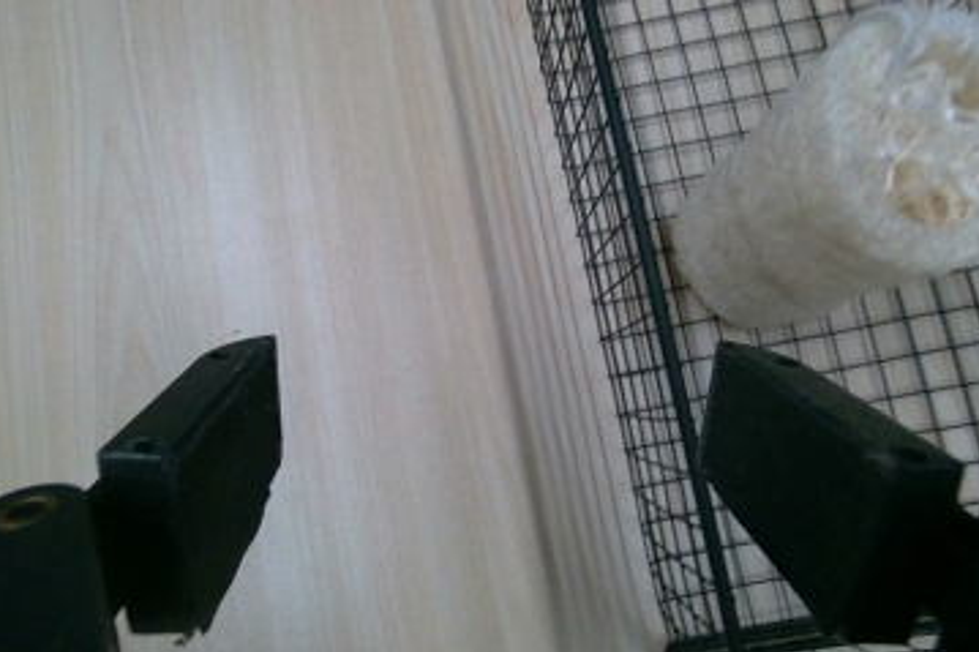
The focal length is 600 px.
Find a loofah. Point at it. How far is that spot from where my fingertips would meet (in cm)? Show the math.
Where the fingertips would meet: at (479, 361), depth ≈ 11.2 cm
Loofah: at (852, 175), depth ≈ 13.2 cm
Forward = object depth - fingertip depth = 13.2 - 11.2 = 2.0 cm
Right of the fingertips ≈ 8.6 cm
Down from the fingertips ≈ -4.1 cm
Total distance = sqrt(forward^2 + right^2 + down^2) = sqrt(2.0^2 + 8.6^2 + (-4.1)^2) = 9.7 cm
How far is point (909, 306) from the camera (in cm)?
21.0
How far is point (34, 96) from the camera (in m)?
0.241
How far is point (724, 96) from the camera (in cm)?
22.4
